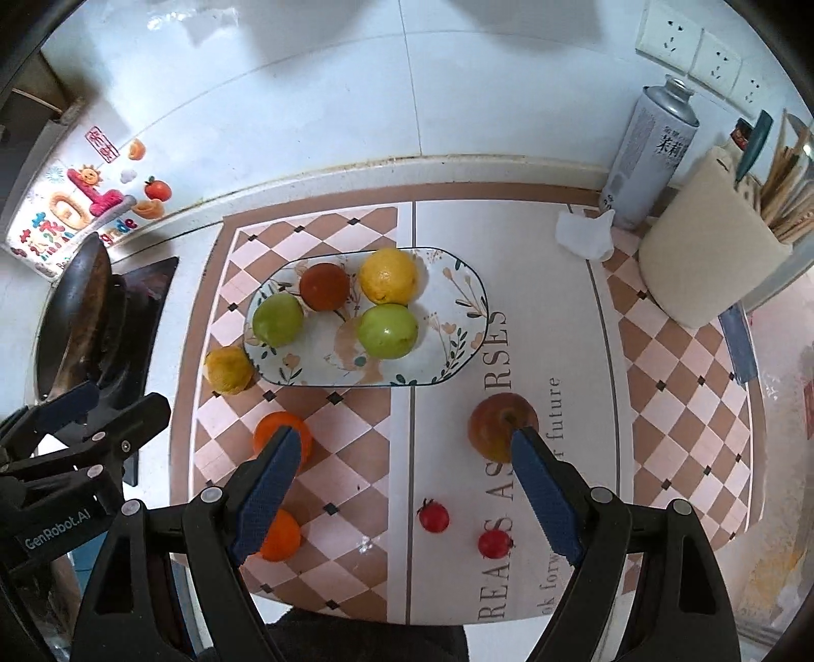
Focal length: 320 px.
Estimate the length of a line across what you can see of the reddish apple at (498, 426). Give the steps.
Real size ~ 6.2 cm
Edge pixels: (478, 452), (523, 397)
Size in the image = sqrt((523 - 478)**2 + (452 - 397)**2) = 71 px
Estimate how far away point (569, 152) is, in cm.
34.2
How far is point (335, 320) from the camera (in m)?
0.36
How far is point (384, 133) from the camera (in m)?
0.35
